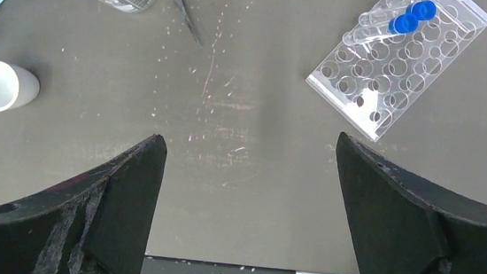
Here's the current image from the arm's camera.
Say whether the small white cup located at <6, 87> is left of the gripper.

yep

How far must the end effector move forward until its tips are level with the small white cup located at <6, 87> in inches? Number only.

4.8

